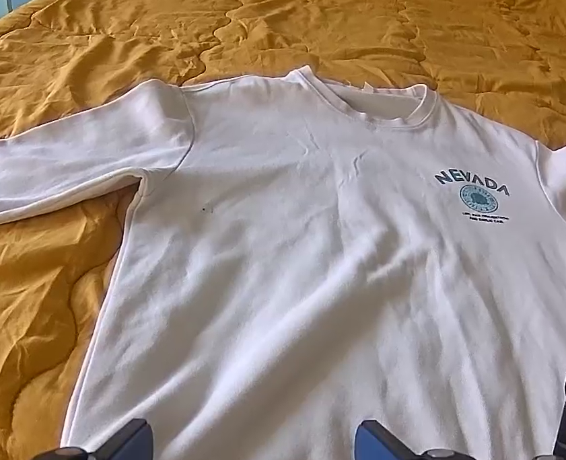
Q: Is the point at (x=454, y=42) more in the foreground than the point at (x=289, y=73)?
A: no
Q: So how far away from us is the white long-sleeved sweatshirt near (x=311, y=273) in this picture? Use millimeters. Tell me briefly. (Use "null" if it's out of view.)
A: Close to 415 millimeters.
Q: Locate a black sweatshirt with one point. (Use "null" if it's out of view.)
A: null
